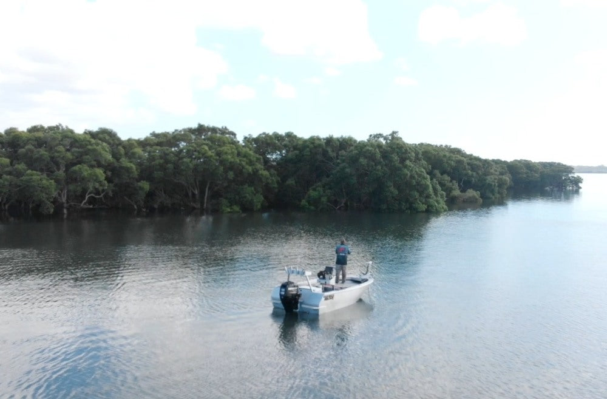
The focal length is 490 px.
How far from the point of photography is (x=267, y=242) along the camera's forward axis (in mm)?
47094

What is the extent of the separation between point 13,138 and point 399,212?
2320 inches

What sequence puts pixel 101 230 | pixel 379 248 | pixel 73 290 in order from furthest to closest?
1. pixel 101 230
2. pixel 379 248
3. pixel 73 290

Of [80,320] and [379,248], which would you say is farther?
[379,248]

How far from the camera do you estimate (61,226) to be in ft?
185

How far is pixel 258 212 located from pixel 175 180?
47.1 ft

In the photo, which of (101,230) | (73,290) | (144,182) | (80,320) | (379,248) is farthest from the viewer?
(144,182)

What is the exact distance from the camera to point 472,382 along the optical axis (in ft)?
59.1

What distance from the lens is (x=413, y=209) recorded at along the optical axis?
78.9 metres

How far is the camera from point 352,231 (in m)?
55.2

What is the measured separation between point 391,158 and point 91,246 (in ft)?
165

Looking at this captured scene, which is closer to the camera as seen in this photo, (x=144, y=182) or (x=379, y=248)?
(x=379, y=248)

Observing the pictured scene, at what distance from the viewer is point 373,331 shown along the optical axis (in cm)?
2272

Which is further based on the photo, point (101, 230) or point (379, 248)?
point (101, 230)

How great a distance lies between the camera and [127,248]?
137 feet

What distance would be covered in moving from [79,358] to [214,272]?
1479 centimetres

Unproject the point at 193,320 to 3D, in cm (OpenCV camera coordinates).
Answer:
(-518, 571, 2334)

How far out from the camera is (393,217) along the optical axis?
7094 centimetres

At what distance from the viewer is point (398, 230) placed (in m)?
56.9

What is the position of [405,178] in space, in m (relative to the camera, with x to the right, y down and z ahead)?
(16.30, -3.29, 78.69)

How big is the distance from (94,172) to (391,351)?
59041mm

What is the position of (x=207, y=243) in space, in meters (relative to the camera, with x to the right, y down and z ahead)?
(-8.89, 4.06, 45.91)

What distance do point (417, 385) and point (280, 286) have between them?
902 cm
